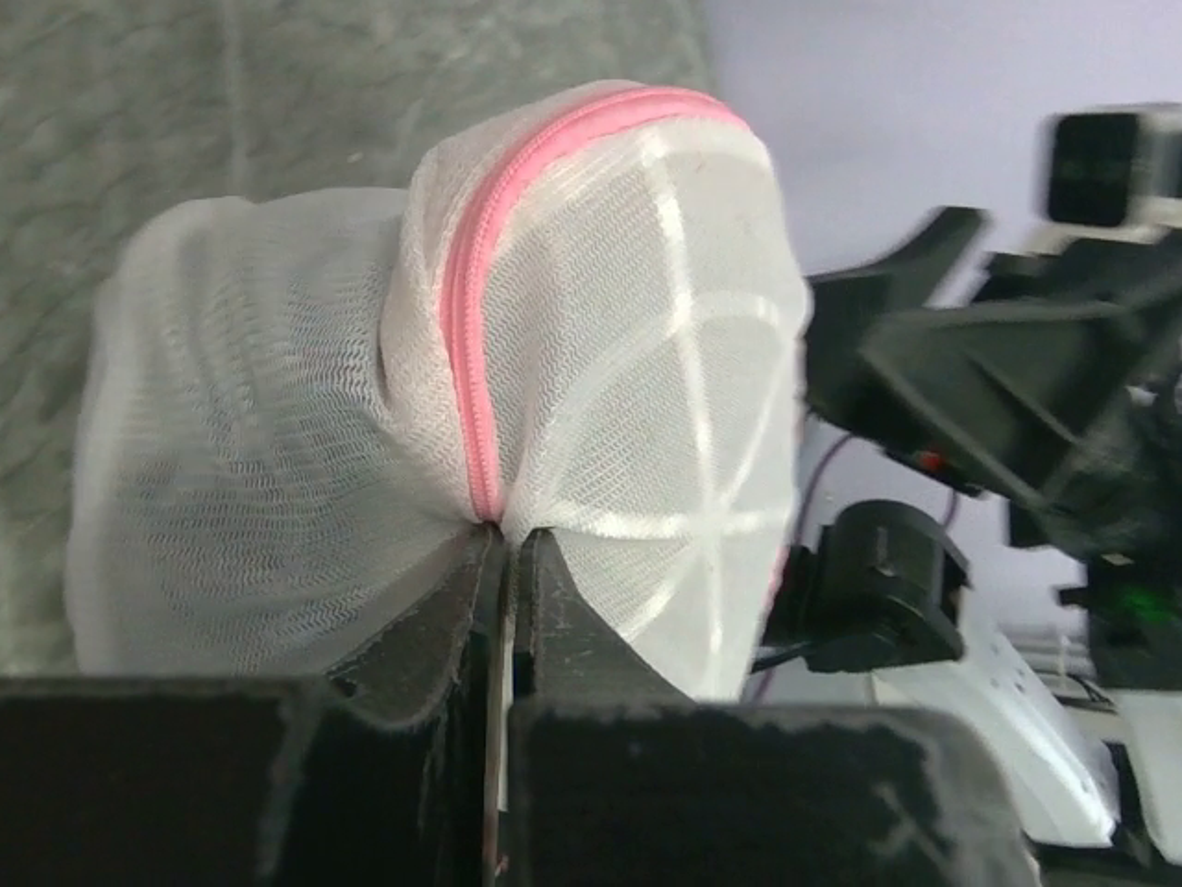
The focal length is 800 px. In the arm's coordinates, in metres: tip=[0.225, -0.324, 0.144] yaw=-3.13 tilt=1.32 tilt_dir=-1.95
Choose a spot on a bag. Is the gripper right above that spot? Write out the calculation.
Bag: pixel (470, 350)
Spot straight below the gripper: (519, 542)
Offset right in the picture ~ -0.029 m
Offset up in the picture ~ 0.026 m
Picture right, in the arm's axes = (cos(yaw), sin(yaw)) = (cos(-3.13), sin(-3.13)) = (-1.000, -0.012)
Picture up, in the arm's axes = (-sin(yaw), cos(yaw)) = (0.012, -1.000)
Move = offset right * picture right + offset up * picture up = -0.029 * (-1.000, -0.012) + 0.026 * (0.012, -1.000) = (0.029, -0.026) m
New position = tip + move = (0.225, -0.324) + (0.029, -0.026) = (0.254, -0.350) m
Distance to move = sqrt(0.029**2 + (-0.026)**2) = 0.039 m
Lined up (within 0.02 m)? 0.039 >= 0.02, so no
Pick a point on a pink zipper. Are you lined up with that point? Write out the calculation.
Pink zipper: pixel (638, 106)
Spot straight below the gripper: (519, 542)
Offset right in the picture ~ -0.012 m (measured in the arm's xy plane; from this camera angle, the point appears right of the landing spot)
Offset up in the picture ~ 0.072 m
Picture right, in the arm's axes = (cos(yaw), sin(yaw)) = (cos(-3.13), sin(-3.13)) = (-1.000, -0.012)
Picture up, in the arm's axes = (-sin(yaw), cos(yaw)) = (0.012, -1.000)
Move = offset right * picture right + offset up * picture up = -0.012 * (-1.000, -0.012) + 0.072 * (0.012, -1.000) = (0.013, -0.072) m
New position = tip + move = (0.225, -0.324) + (0.013, -0.072) = (0.238, -0.396) m
Distance to move = sqrt(0.013**2 + (-0.072)**2) = 0.073 m
Lined up (within 0.02 m)? 0.073 >= 0.02, so no
